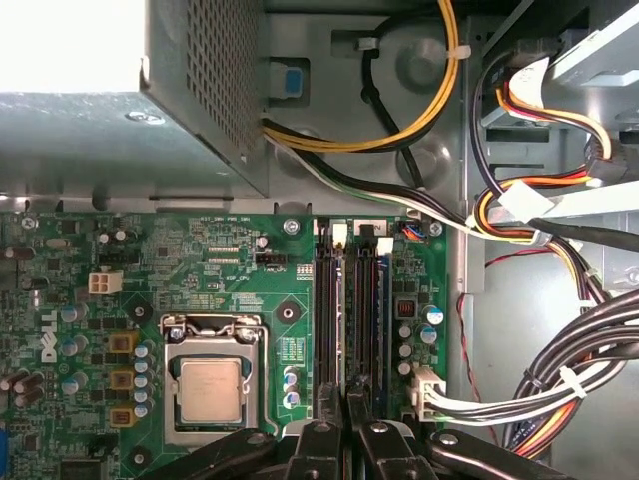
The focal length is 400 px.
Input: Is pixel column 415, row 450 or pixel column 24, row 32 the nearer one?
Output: pixel column 24, row 32
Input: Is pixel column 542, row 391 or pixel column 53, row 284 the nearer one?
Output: pixel column 542, row 391
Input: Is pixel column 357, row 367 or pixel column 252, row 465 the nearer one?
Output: pixel column 252, row 465
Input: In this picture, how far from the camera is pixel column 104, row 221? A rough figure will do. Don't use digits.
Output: twenty centimetres
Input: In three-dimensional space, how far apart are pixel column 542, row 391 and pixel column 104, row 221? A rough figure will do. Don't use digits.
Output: twenty-one centimetres
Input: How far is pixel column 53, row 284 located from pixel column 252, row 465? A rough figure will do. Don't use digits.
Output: sixteen centimetres
